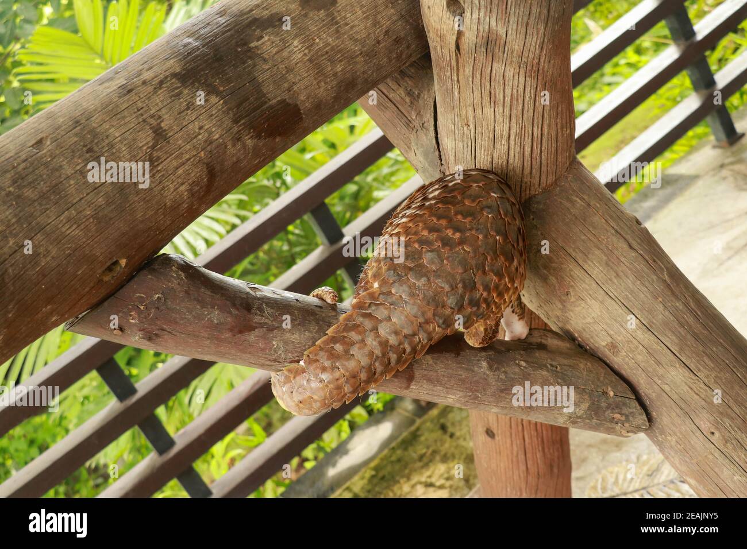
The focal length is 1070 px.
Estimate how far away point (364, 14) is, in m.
1.469
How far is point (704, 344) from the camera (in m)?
1.569
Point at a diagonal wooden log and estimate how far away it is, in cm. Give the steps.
Location: (300, 322)
Edge pixels: (72, 322), (636, 402)
Apparent size = √((636 − 72)² + (402 − 322)²) = 570 px
Real size ≈ 80.0 cm
Depth = focal length × real size ÷ apparent size = 1070 × 80.0 ÷ 570 = 150.2 cm
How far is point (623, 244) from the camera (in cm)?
155.6
